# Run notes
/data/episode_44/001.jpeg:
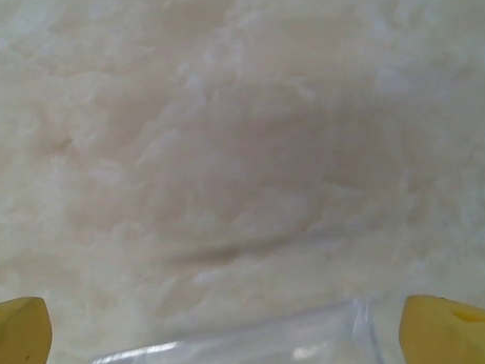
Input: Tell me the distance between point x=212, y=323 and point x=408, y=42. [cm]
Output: 19.4 cm
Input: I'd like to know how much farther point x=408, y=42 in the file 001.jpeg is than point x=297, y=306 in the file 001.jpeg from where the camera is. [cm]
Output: 3.5 cm
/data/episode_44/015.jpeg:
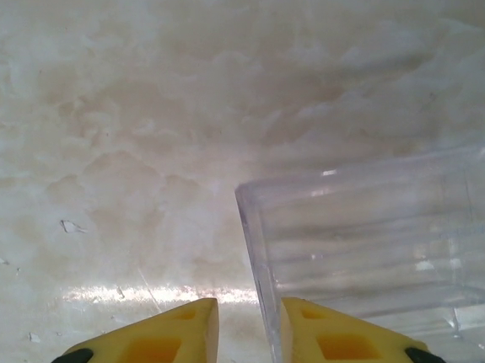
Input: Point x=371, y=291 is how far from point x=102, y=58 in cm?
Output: 19.8 cm
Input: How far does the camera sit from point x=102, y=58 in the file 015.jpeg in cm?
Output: 18.0 cm
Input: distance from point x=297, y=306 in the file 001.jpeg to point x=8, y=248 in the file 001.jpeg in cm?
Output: 16.2 cm
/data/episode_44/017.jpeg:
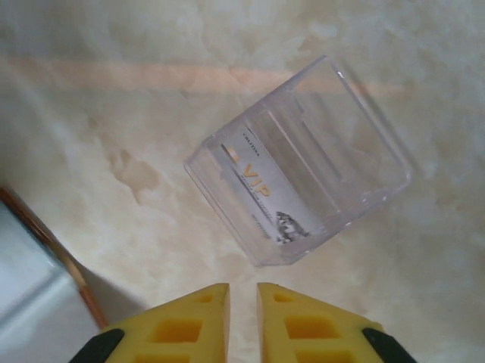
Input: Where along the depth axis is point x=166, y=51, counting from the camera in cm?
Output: 24.4 cm
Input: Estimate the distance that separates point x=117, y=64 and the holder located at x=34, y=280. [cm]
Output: 17.7 cm
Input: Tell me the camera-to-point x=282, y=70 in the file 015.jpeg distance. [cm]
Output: 17.4 cm
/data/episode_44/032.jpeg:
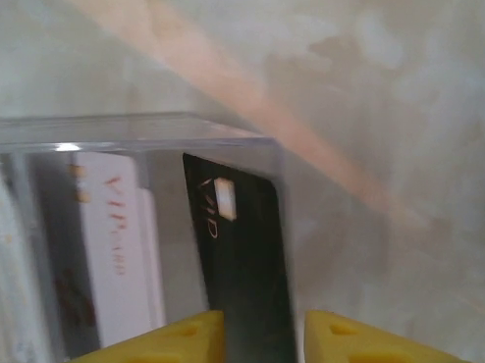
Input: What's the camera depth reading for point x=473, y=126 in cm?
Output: 17.2 cm
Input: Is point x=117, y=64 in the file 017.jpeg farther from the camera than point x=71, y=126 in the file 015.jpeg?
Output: yes
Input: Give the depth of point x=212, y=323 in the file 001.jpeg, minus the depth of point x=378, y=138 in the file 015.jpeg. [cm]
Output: 3.5 cm
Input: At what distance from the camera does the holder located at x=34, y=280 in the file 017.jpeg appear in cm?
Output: 21.6 cm
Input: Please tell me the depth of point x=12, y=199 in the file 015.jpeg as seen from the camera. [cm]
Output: 19.4 cm
